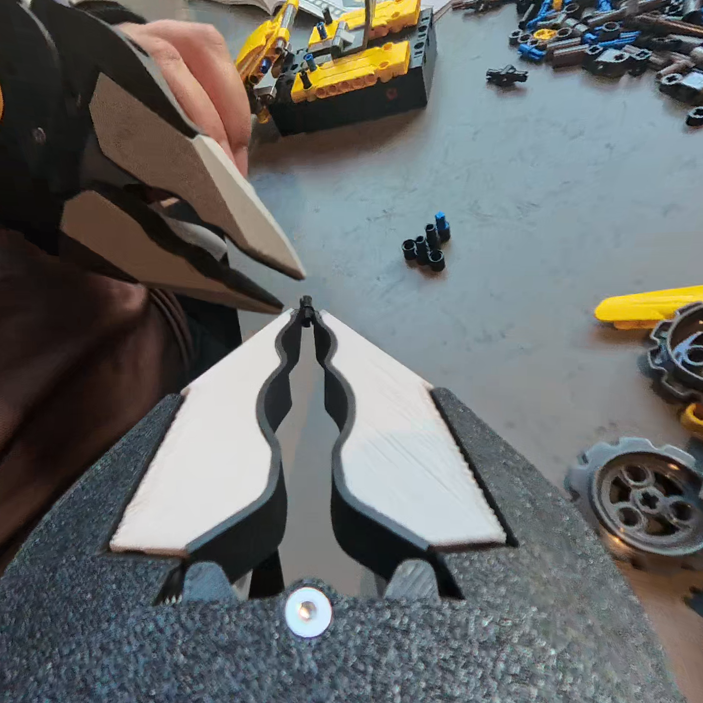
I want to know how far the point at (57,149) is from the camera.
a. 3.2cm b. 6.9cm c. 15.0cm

c. 15.0cm

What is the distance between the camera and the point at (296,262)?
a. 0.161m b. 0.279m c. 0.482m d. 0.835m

a. 0.161m

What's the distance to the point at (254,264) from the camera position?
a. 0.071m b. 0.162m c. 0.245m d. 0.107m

c. 0.245m

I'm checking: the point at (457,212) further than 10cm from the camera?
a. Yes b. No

a. Yes

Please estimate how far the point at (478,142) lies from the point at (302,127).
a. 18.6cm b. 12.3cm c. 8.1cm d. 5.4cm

b. 12.3cm

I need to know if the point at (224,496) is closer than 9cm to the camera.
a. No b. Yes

b. Yes

